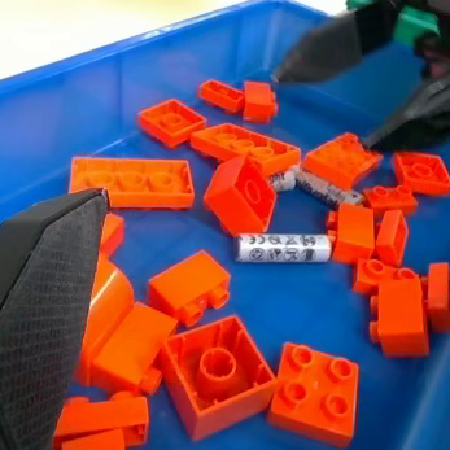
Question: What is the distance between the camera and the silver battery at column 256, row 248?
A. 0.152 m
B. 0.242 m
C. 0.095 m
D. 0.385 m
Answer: B

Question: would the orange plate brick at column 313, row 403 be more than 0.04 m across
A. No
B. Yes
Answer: A

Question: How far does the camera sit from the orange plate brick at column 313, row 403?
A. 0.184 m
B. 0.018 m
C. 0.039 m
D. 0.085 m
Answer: A

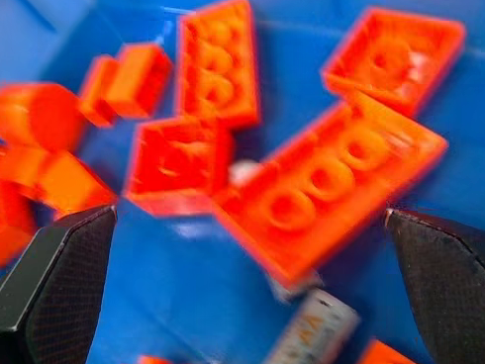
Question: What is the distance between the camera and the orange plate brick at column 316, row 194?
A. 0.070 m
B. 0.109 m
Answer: B

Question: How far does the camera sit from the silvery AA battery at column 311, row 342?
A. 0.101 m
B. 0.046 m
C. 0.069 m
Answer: A

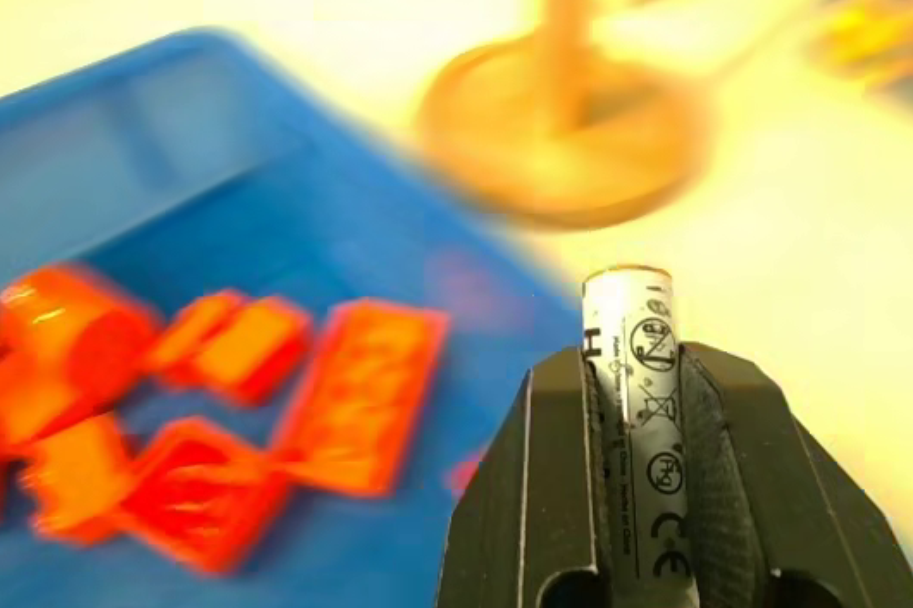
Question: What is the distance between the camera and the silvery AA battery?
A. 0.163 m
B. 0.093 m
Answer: B

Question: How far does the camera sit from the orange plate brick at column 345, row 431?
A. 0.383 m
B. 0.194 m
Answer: B

